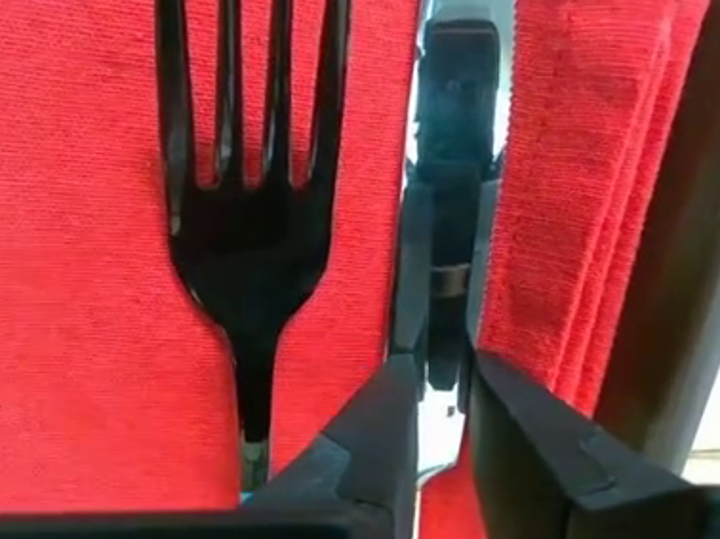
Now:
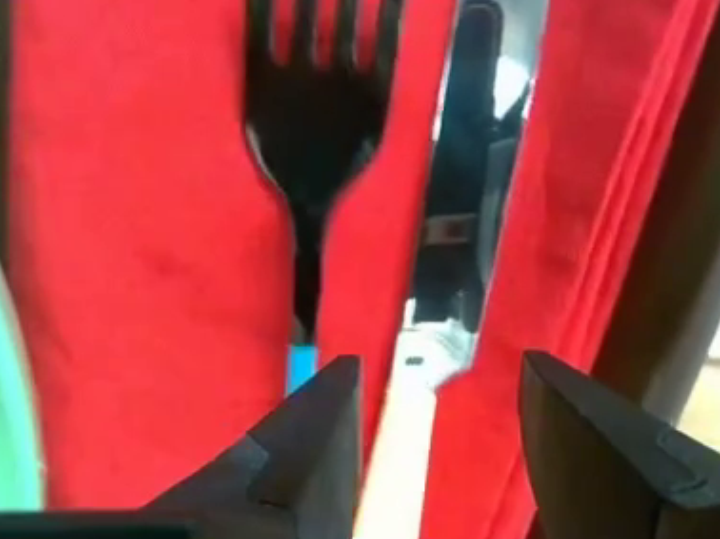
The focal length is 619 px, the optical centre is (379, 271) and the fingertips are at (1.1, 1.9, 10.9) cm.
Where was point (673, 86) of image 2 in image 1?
[636, 188]
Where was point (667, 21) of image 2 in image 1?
[626, 123]
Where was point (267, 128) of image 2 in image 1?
[198, 258]
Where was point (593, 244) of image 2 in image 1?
[563, 357]
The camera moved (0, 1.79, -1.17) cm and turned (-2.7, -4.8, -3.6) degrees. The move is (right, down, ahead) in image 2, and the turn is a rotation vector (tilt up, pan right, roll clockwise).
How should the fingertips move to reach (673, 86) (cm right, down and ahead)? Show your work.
Same point in image 1: (636, 188)
Lens distortion: small
Corrected for the turn = (636, 188) rotated by (2.7, 4.8, 3.6) degrees = (707, 173)
Disparity in y = 173 - 86 = 87 px
Pixels from centre = 173 - 271 = -98 px
Depth = (focal length * move down - pixels from centre * move ahead) / disparity = (619 * 1.79 - (-98) * (-1.17)) / 87 = (1108.01 - 114.66) / 87 = 993.35 / 87 = 11.4 cm
Right of the camera = (x - centre x) * depth / focal length = (673 - 379) * 11.4 / 619 = 5.4 cm
Down from the camera = (y - centre y) * depth / focal length = (86 - 271) * 11.4 / 619 = -3.4 cm
Offset = (right, down, depth) - fingertips = (5.4, -3.4, 11.4) - (1.1, 1.9, 10.9) = (4.3, -5.3, 0.5) cm
Would the fingertips close on that exact spot? no
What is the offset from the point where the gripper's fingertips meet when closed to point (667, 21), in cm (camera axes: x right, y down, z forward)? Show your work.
Same point in image 1: (626, 123)
Lens distortion: small
Corrected for the turn = (626, 123) rotated by (2.7, 4.8, 3.6) degrees = (702, 104)
Disparity in y = 104 - 21 = 83 px
Pixels from centre = 104 - 271 = -167 px
Depth = (focal length * move down - pixels from centre * move ahead) / disparity = (619 * 1.79 - (-167) * (-1.17)) / 83 = (1108.01 - 195.39) / 83 = 912.62 / 83 = 11.0 cm
Right of the camera = (x - centre x) * depth / focal length = (667 - 379) * 11.0 / 619 = 5.1 cm
Down from the camera = (y - centre y) * depth / focal length = (21 - 271) * 11.0 / 619 = -4.4 cm
Offset = (right, down, depth) - fingertips = (5.1, -4.4, 11.0) - (1.1, 1.9, 10.9) = (4.0, -6.3, 0.1) cm
Would the fingertips close on that exact spot? no
